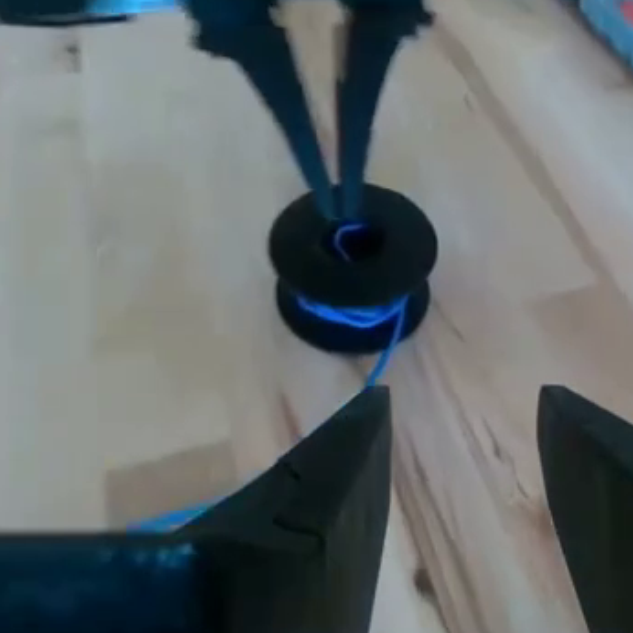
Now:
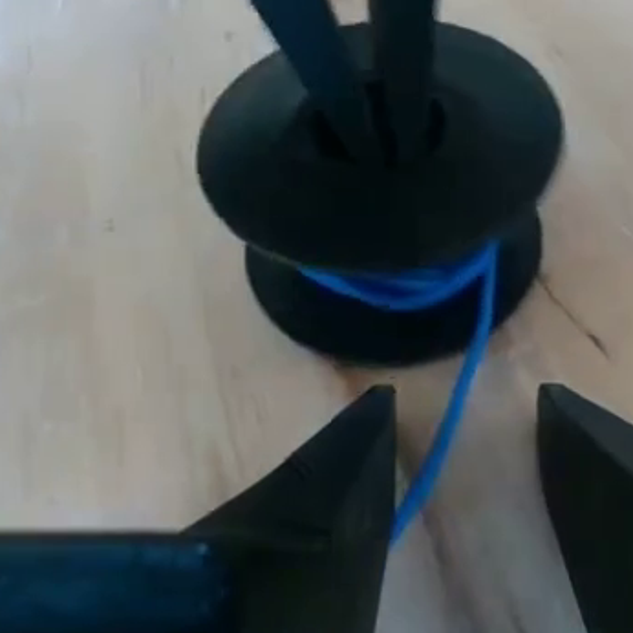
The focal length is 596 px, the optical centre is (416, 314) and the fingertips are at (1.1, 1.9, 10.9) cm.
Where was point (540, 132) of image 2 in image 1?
[428, 247]
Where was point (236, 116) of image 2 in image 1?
[288, 228]
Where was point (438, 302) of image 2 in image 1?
[379, 324]
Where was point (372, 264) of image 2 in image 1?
[350, 304]
